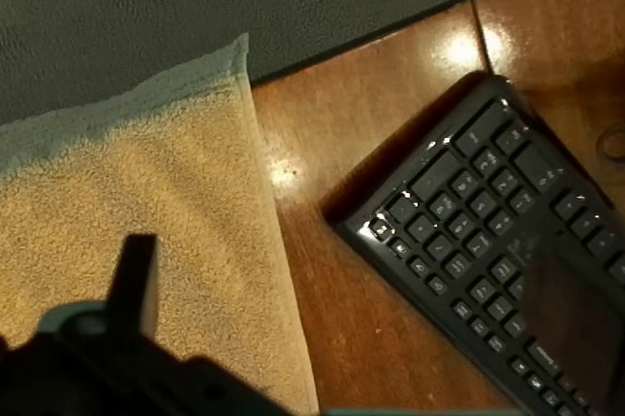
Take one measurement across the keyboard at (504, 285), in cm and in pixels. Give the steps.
Real span ≈ 13.5 cm
Edge pixels: (451, 340), (598, 189)
Span in the image = sqrt((598 - 451)^2 + (340 - 189)^2) = 211 px
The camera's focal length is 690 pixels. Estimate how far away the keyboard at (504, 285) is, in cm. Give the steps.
Distance from the camera = focal length * real span / span in the image = 690 * 13.5 / 211 = 44.1 cm
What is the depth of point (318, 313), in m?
0.459
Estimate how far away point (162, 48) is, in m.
1.138
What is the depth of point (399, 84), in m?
0.416
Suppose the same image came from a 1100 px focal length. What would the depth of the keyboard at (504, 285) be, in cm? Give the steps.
Distance from the camera = focal length * real span / span in the image = 1100 * 13.5 / 211 = 70.4 cm
